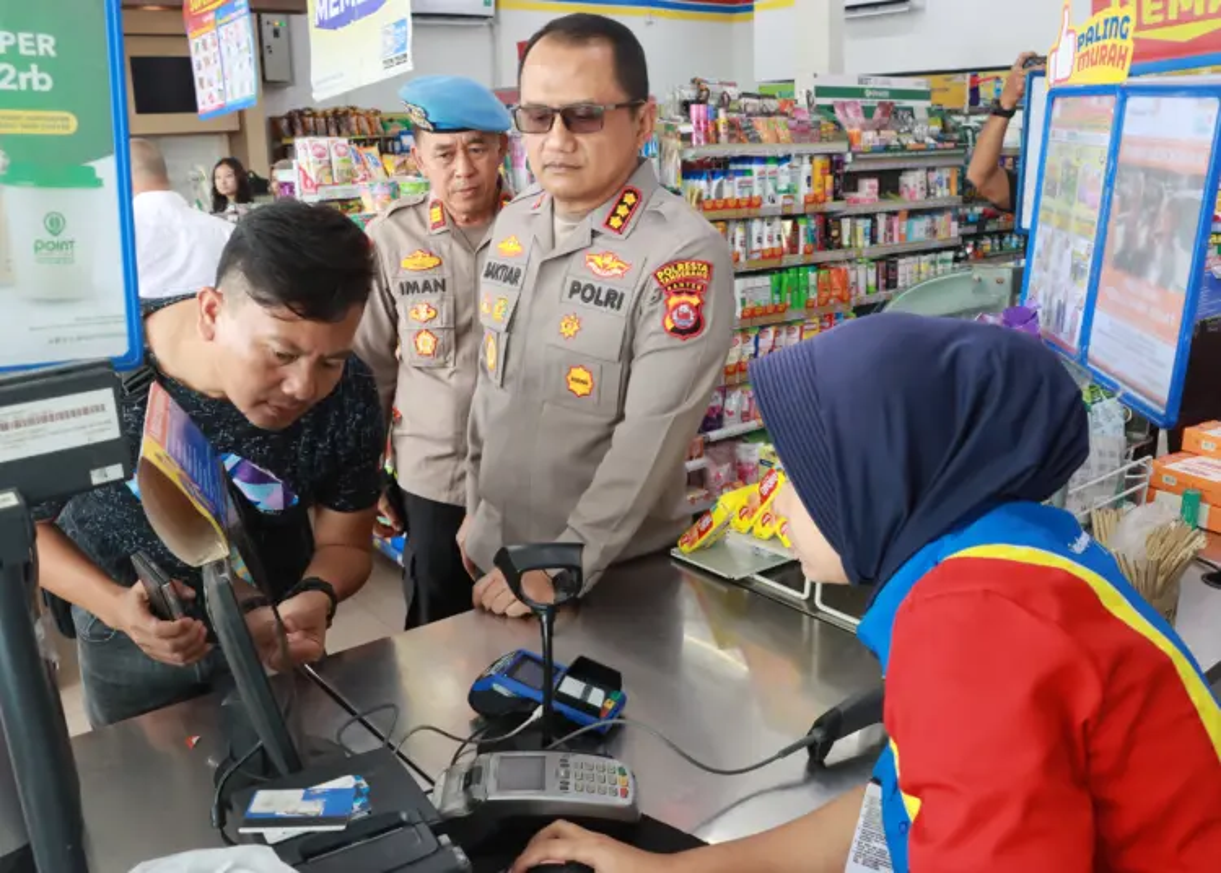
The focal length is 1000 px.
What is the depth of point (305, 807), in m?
1.02
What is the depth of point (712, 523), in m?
1.93
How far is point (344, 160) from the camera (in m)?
5.11
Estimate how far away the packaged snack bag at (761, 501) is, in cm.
192.0
